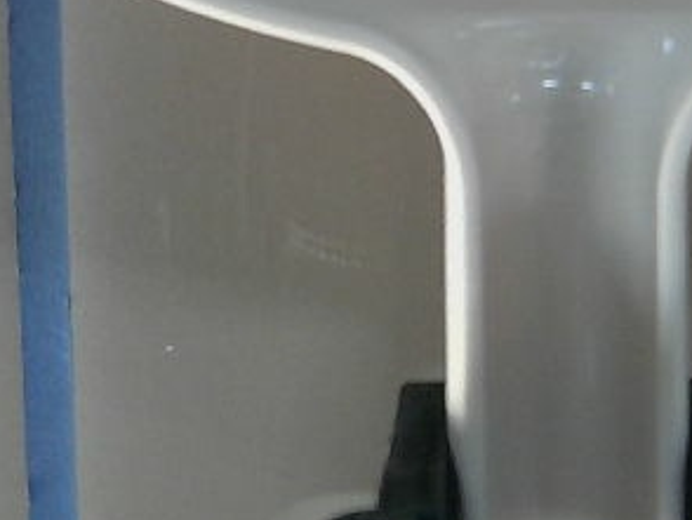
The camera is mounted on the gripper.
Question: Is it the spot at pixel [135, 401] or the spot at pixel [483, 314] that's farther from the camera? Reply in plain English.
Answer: The spot at pixel [135, 401] is more distant.

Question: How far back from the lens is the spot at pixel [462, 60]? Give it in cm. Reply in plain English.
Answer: Roughly 14.2 cm from the viewpoint.

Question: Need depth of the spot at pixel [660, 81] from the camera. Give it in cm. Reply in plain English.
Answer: It's about 13.8 cm away.

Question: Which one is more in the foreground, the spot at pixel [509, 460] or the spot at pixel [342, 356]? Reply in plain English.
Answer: That would be the spot at pixel [509, 460].

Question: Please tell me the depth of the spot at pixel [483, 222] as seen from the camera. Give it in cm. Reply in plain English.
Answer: That's 14.1 cm.

